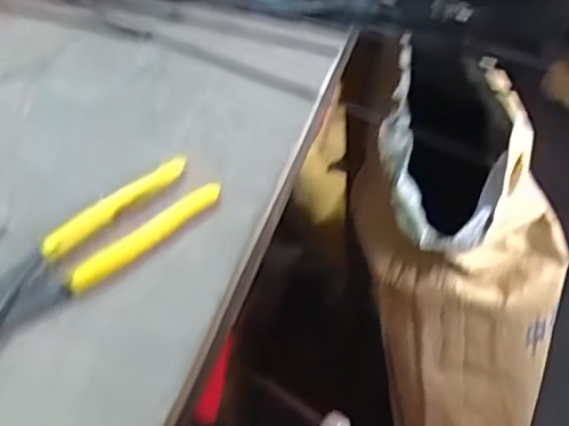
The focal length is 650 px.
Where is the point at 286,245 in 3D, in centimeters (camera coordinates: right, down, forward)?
(0.3, 5.2, 104.7)

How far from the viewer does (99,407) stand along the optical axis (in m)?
0.321

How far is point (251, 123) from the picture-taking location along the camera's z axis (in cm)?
46.1

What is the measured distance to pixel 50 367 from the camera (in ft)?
1.103

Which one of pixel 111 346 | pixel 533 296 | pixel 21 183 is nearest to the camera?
pixel 111 346

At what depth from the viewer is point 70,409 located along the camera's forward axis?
1.047 ft

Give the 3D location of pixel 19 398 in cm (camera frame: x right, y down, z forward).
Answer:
(-13.5, 9.5, 32.6)

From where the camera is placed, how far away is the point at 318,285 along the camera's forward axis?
3.567ft

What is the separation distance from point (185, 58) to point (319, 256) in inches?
22.79

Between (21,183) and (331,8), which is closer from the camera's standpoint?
(21,183)

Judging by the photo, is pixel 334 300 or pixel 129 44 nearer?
pixel 129 44

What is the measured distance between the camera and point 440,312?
64.7 centimetres

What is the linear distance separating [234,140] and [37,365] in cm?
19.7

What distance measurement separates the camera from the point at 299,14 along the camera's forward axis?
1.806 ft

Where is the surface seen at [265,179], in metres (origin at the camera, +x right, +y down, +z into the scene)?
(-0.012, -0.021, 0.413)

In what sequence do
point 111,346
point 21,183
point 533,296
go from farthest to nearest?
point 533,296 > point 21,183 > point 111,346

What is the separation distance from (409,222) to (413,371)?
0.261 meters

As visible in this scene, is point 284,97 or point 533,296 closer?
point 284,97

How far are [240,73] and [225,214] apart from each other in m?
0.154

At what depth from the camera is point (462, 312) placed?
64.1 centimetres

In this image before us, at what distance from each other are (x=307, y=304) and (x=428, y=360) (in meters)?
0.417

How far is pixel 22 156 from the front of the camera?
47.3cm

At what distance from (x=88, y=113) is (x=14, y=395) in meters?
0.252
